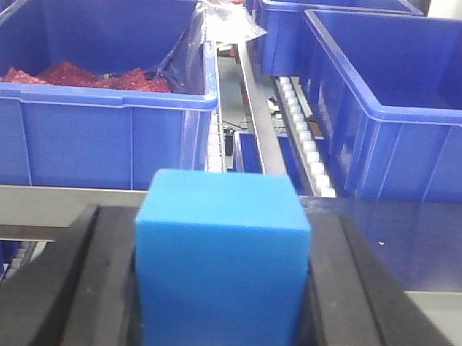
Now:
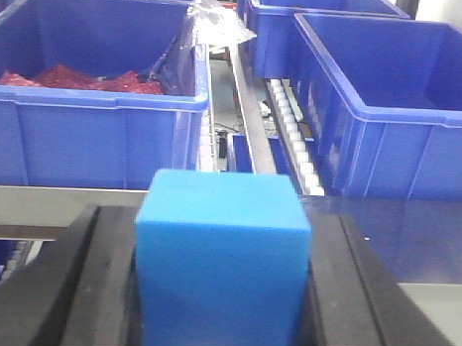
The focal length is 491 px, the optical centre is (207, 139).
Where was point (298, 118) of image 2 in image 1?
[308, 116]
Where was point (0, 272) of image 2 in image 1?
[4, 270]
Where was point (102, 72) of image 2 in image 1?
[109, 69]
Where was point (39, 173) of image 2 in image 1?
[43, 172]
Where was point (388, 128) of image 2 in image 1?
[403, 128]
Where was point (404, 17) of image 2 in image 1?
[416, 14]
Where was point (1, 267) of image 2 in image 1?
[5, 265]
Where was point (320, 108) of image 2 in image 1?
[331, 107]
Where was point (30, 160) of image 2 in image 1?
[34, 159]
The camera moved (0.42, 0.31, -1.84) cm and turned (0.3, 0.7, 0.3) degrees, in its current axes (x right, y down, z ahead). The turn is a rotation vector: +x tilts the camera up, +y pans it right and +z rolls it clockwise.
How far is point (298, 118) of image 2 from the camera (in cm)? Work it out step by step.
Same point in image 1: (308, 116)
Lens distortion: small
Corrected for the turn = (308, 116) rotated by (-0.3, -0.7, -0.3) degrees = (302, 118)
Disparity in x = 302 - 298 = 4 px, too small to triangulate
Depth ~ 104.1 cm
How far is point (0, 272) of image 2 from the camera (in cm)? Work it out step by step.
Same point in image 1: (4, 270)
Lens distortion: small
Corrected for the turn = (4, 270) rotated by (-0.3, -0.7, -0.3) degrees = (-3, 275)
Disparity in x = -3 - 0 = -3 px, too small to triangulate
Depth ~ 128.0 cm
